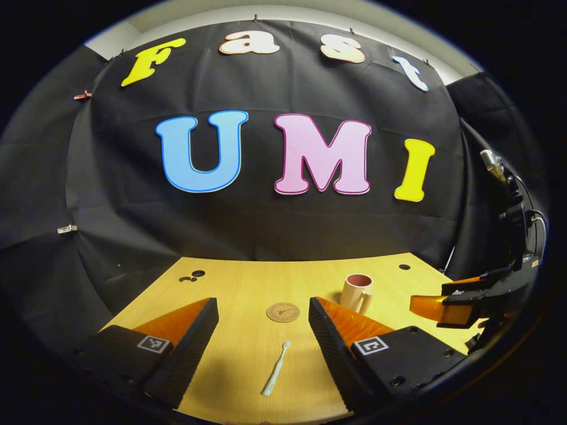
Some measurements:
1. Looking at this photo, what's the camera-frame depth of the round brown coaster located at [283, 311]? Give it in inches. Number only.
17.2
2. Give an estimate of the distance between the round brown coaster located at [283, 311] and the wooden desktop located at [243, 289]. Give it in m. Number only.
0.164
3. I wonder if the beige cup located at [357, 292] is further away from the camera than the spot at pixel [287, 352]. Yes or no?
yes
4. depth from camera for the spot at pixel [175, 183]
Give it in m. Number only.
0.588
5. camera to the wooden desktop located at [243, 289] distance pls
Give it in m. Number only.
0.536
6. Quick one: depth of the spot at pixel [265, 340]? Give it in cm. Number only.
32.8
